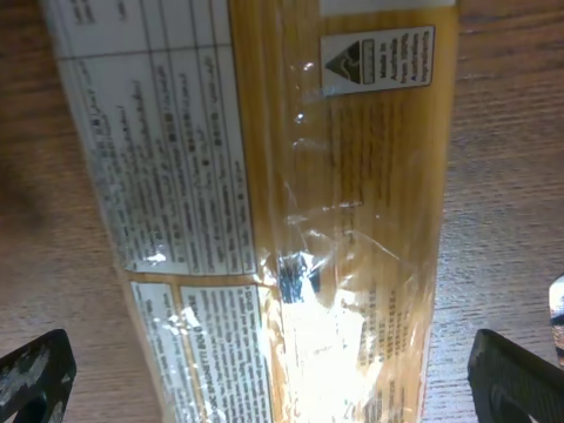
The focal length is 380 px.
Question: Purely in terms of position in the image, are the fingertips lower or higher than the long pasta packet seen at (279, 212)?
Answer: Lower

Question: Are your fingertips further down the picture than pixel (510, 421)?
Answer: No

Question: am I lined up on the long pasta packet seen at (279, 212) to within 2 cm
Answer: No

